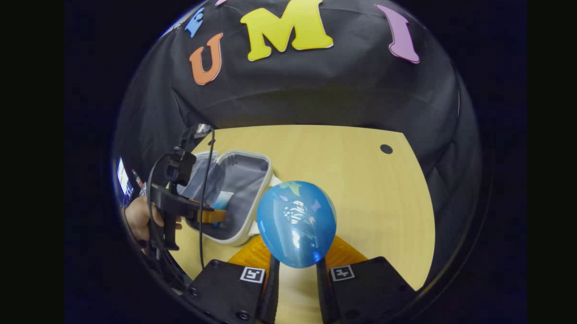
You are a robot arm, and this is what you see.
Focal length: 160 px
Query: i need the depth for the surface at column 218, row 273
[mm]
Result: 57 millimeters
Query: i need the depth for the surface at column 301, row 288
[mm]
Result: 225 millimeters
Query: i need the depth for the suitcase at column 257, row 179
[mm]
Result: 464 millimeters
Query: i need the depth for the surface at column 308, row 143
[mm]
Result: 599 millimeters
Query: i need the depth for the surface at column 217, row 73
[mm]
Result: 607 millimeters
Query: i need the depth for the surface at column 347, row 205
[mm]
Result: 374 millimeters
